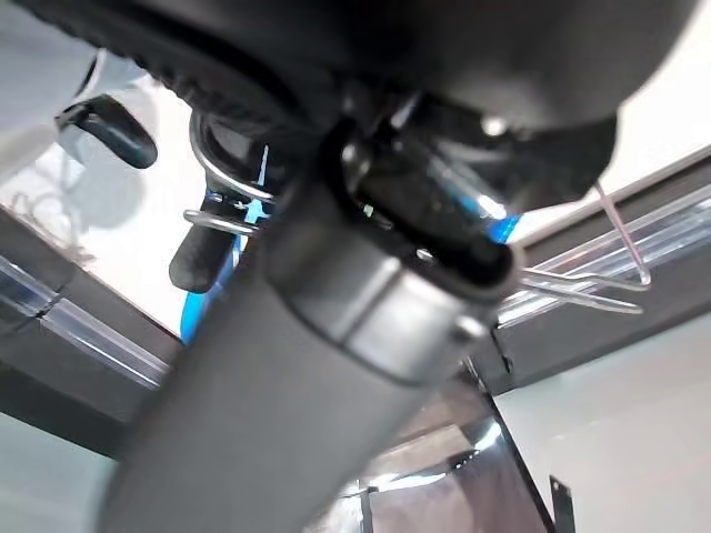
Depth-wise, of pixel column 163, row 347 and pixel column 196, row 192, the nearer is pixel column 196, row 192.
Straight-line distance, pixel column 176, row 112 to pixel column 196, row 192: 0.116 metres.
In terms of distance to the camera, between pixel column 406, row 443 and pixel column 144, row 382 the larger belongs to pixel column 406, row 443.
Of pixel column 514, row 309 and pixel column 176, row 112, the one with the larger depth is pixel column 514, row 309.
Pixel column 163, row 347 and pixel column 149, row 169 sit about 0.359 metres from each other.
The z-distance from the camera to pixel column 149, row 169 is 0.503 metres.
Pixel column 144, row 382 and pixel column 514, row 309 sit about 0.699 metres from each other.
